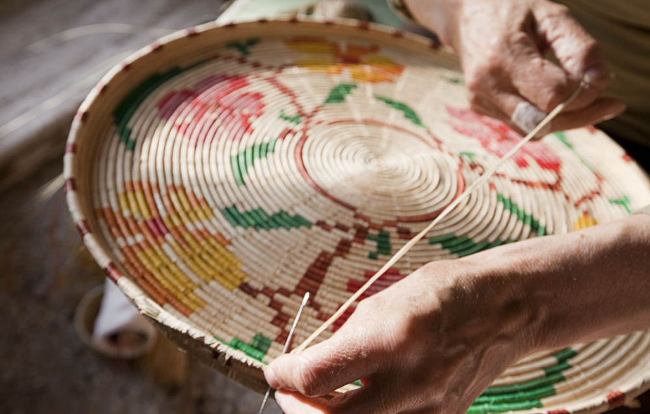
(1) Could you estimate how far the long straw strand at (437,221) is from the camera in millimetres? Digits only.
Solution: 557
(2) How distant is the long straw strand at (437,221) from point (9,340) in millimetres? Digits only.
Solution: 482
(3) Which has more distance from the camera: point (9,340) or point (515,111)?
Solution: point (9,340)
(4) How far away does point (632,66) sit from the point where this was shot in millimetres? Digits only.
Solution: 740
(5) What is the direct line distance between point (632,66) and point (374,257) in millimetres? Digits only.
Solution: 335
